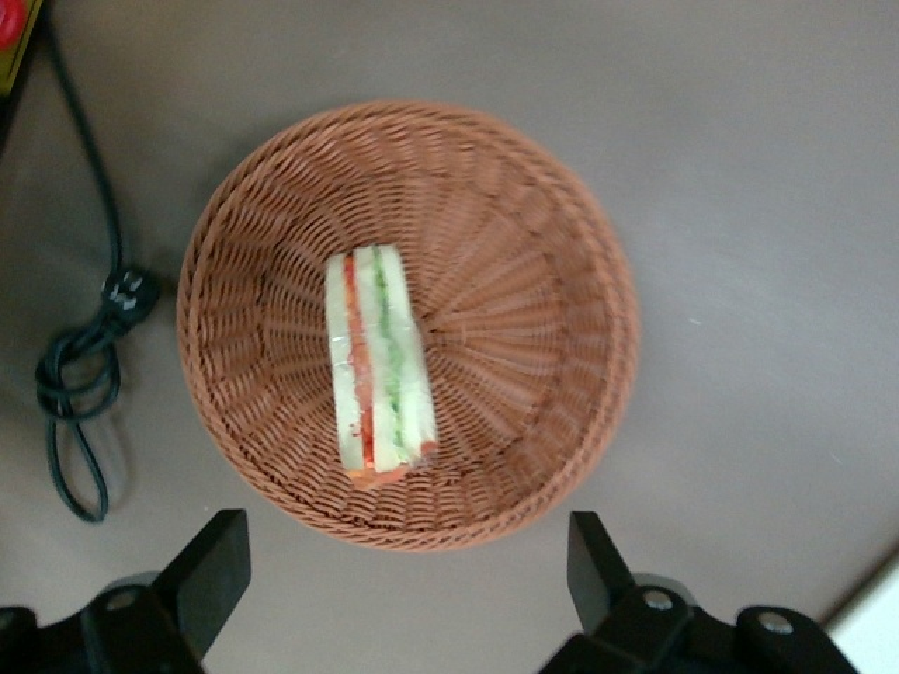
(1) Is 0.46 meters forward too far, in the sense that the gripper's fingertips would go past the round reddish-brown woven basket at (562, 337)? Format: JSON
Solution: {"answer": true}
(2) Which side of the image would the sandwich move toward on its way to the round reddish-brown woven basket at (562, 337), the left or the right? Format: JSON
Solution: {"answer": "right"}
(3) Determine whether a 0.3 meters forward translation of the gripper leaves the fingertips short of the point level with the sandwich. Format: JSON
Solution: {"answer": false}
